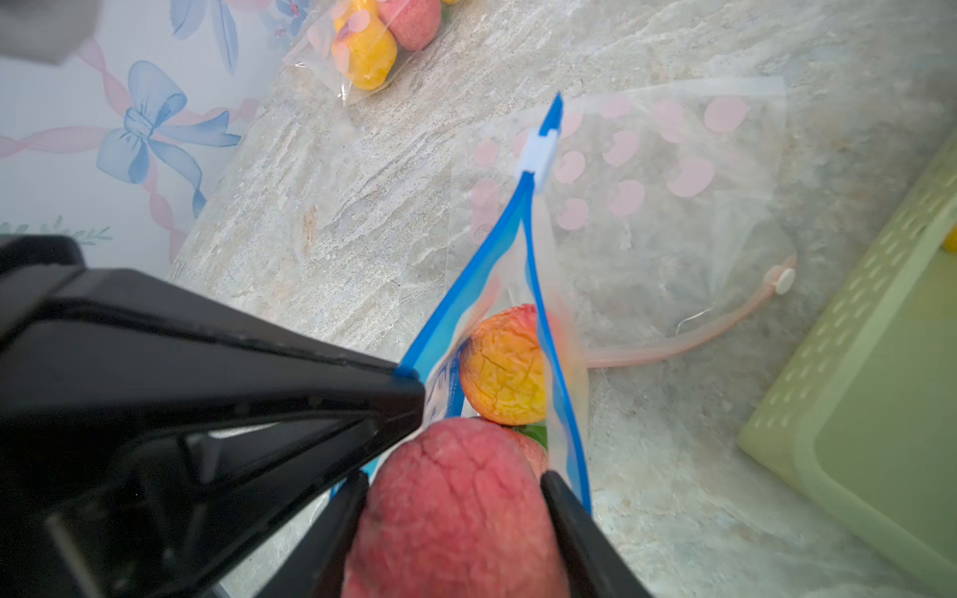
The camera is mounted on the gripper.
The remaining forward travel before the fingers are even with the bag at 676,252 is seventeen centimetres.
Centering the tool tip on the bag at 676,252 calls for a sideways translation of sixteen centimetres to the right.
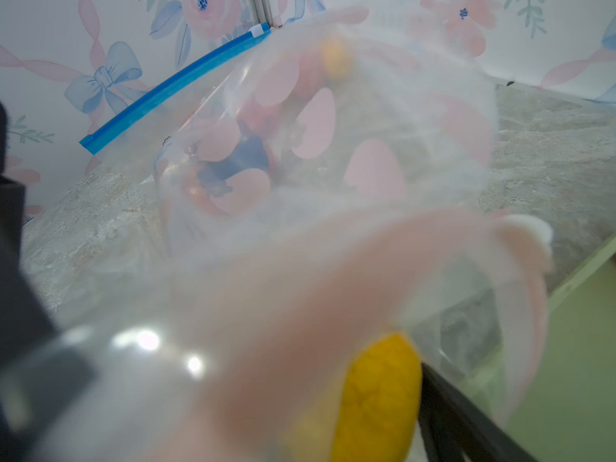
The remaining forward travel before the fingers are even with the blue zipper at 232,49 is twenty-eight centimetres.
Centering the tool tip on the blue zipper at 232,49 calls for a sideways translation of eight centimetres to the left.
